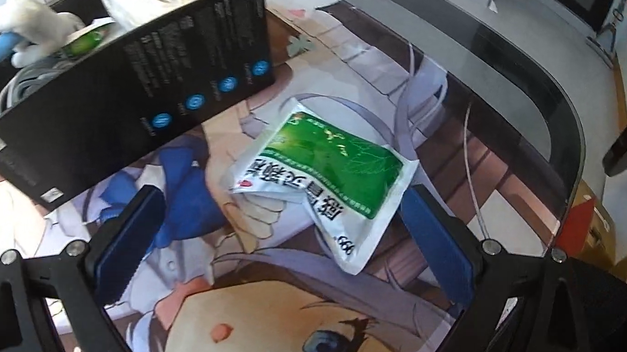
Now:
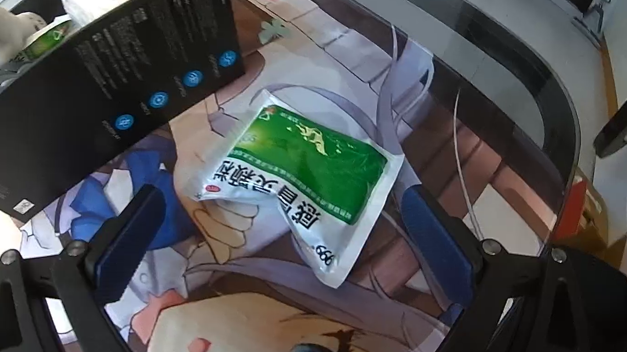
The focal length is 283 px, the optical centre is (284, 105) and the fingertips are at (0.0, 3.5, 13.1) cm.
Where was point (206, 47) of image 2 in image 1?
[242, 56]
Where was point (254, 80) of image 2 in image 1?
[283, 89]
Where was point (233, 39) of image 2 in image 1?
[266, 50]
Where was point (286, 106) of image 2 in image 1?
[312, 113]
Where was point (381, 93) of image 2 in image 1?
[399, 104]
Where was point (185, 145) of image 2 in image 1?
[218, 145]
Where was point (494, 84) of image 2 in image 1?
[503, 99]
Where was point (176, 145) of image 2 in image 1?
[209, 144]
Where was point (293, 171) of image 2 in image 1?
[319, 169]
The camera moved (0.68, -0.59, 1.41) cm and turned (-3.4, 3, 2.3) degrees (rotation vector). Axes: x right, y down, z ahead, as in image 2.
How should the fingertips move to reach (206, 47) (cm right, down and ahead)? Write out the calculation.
In image 1: (242, 56)
Lens distortion: too large to triangulate
Depth by eye ≈ 13.6 cm
Right of the camera ≈ -3.9 cm
Down from the camera ≈ -2.9 cm
From the fingertips = (right, down, depth) − fingertips = (-3.9, -2.9, 13.6) − (0.0, 3.5, 13.1) = (-3.9, -6.4, 0.5) cm
Between the fingers? no
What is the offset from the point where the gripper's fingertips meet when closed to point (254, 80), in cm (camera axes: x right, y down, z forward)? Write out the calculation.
In image 1: (283, 89)
Lens distortion: small
Corrected for the turn = (283, 89) rotated by (3.4, -3, -2.3) degrees = (267, 72)
Parallax in x = 267 − 254 = 13 px
Pixels from centre = 267 − 284 = -17 px
Depth = (focal length × move right − pixels from centre × move ahead) ÷ parallax = (283 × 0.68 − (-17) × 1.41) ÷ 13 = (192.44 − (-23.97)) ÷ 13 = 216.41 ÷ 13 = 16.6 cm
Right of the camera = (x − centre x) × depth ÷ focal length = (254 − 284) × 16.6 ÷ 283 = -1.8 cm
Down from the camera = (y − centre y) × depth ÷ focal length = (80 − 105) × 16.6 ÷ 283 = -1.5 cm
From the fingertips = (right, down, depth) − fingertips = (-1.8, -1.5, 16.6) − (0.0, 3.5, 13.1) = (-1.8, -5.0, 3.5) cm
Between the fingers? no
